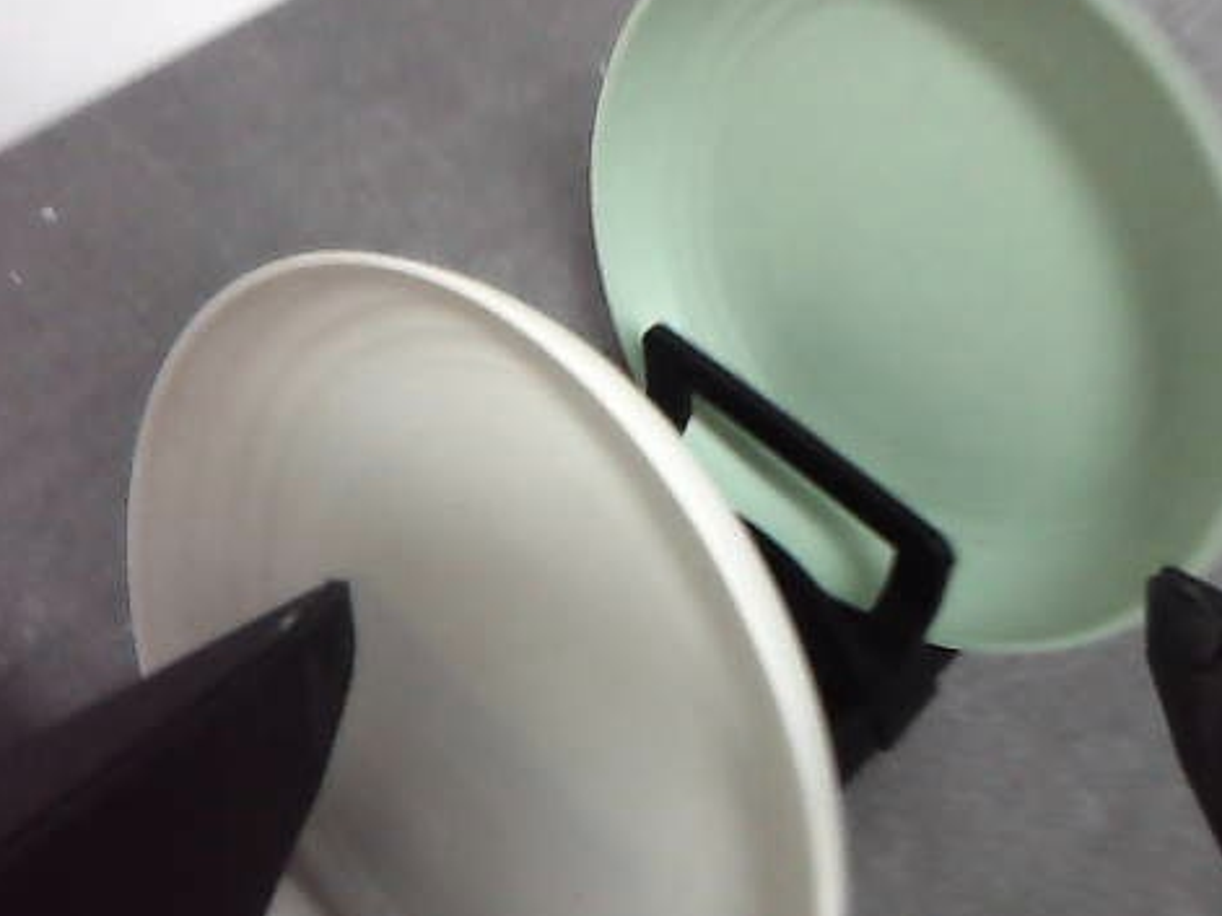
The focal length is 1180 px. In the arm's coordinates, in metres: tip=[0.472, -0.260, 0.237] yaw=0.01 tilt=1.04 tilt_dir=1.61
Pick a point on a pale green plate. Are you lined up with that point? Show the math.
Pale green plate: at (917, 177)
Spot straight below the gripper: (778, 874)
Gap right in the picture ≈ 0.040 m
Gap up in the picture ≈ 0.177 m
Picture right, in the arm's axes = (cos(yaw), sin(yaw)) = (cos(0.01), sin(0.01)) = (1.000, 0.010)
Picture up, in the arm's axes = (-sin(yaw), cos(yaw)) = (-0.010, 1.000)
Move = gap right × picture right + gap up × picture up = 0.040 × (1.000, 0.010) + 0.177 × (-0.010, 1.000) = (0.038, 0.177) m
Goal = tip + move = (0.472, -0.260) + (0.038, 0.177) = (0.510, -0.083) m
Distance to move = √(0.038² + 0.177²) = 0.181 m
Lined up (within 0.02 m)? 0.181 ≥ 0.02, so no
